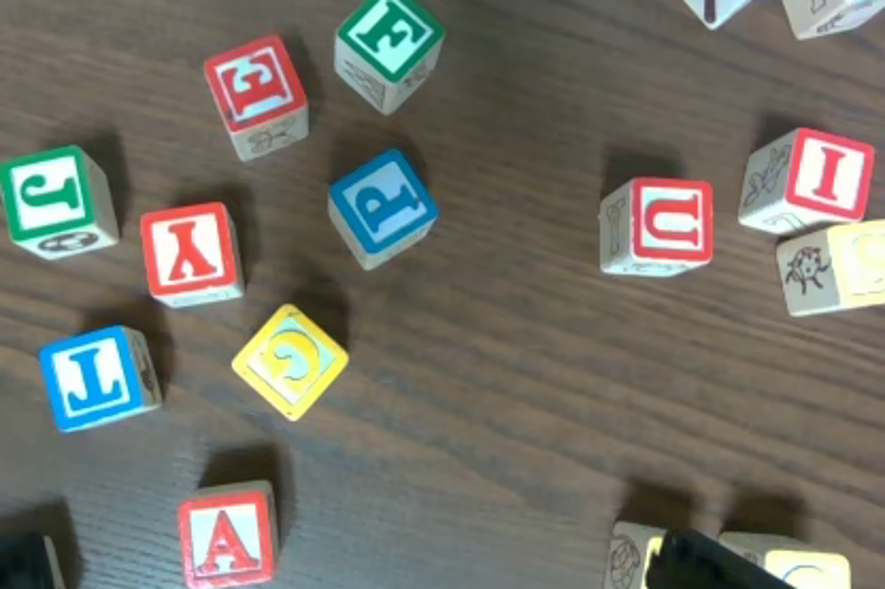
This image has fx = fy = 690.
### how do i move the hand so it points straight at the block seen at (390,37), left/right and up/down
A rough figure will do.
Move 17mm to the right and 56mm up to align with the block seen at (390,37).

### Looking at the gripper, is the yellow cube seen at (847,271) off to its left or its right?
Right, I think.

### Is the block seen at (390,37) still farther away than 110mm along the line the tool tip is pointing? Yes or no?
yes

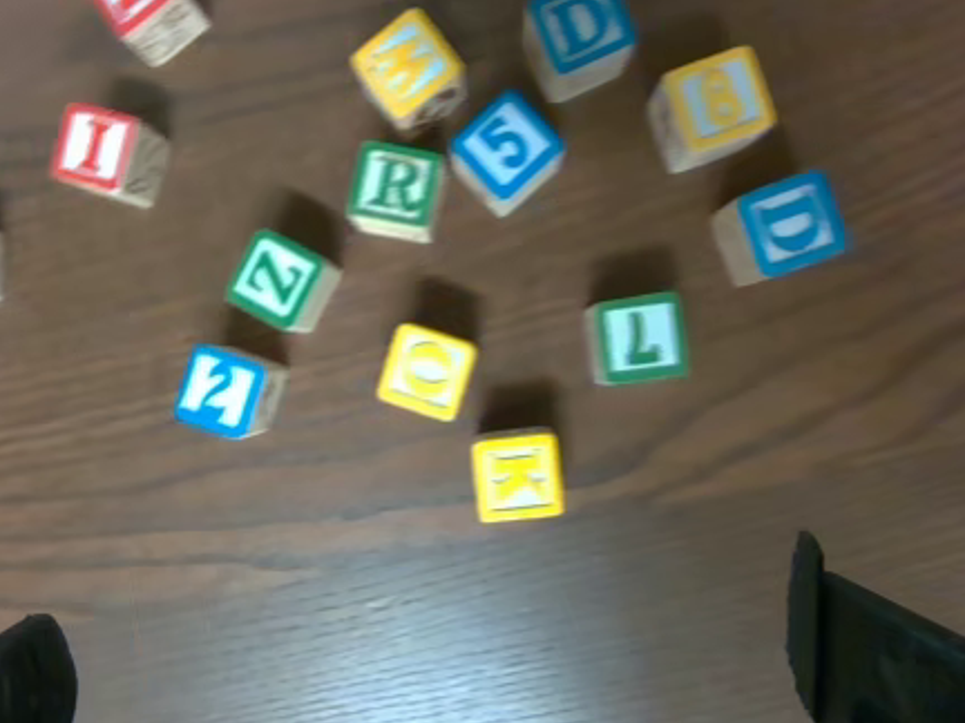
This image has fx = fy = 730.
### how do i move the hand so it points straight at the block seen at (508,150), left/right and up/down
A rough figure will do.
Move 35mm to the right and 42mm up to align with the block seen at (508,150).

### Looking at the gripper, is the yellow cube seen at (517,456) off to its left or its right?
Right, I think.

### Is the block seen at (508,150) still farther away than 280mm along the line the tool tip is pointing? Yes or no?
no

